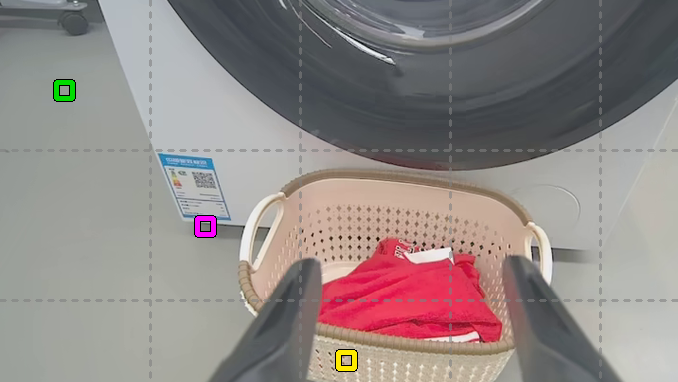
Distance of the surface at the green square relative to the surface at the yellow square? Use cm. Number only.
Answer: 79.2
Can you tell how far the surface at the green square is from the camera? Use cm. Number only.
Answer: 92.3
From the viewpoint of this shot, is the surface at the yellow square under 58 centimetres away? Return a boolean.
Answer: True
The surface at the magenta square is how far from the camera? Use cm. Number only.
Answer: 66.6
